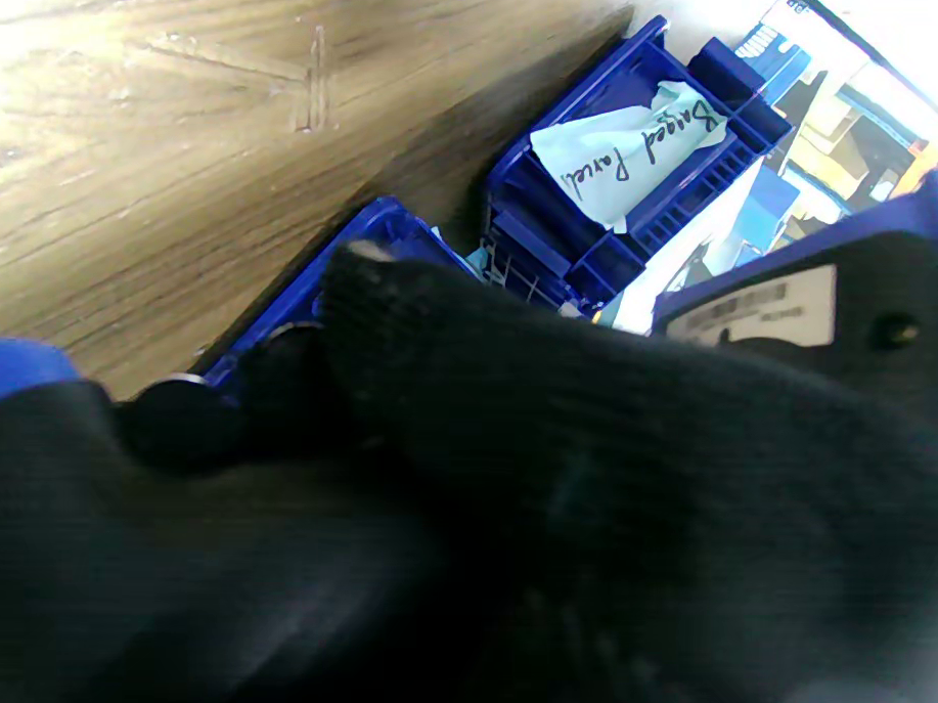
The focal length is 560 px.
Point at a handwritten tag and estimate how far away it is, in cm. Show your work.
Pixel: (609, 155)
Edge pixels: (567, 195), (683, 83)
Size in the image = √((683 − 567)² + (195 − 83)²) = 161 px
Actual size ≈ 12.6 cm
Depth = focal length × actual size / size in the image = 560 × 12.6 / 161 = 43.8 cm
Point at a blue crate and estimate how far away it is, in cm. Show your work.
Pixel: (576, 260)
Edge pixels: (559, 102), (678, 229)
Size in the image = √((678 − 559)² + (229 − 102)²) = 174 px
Actual size ≈ 12.7 cm
Depth = focal length × actual size / size in the image = 560 × 12.7 / 174 = 40.9 cm
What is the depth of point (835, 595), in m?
0.063
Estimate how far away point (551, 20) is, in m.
0.329
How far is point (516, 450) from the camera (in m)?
0.070
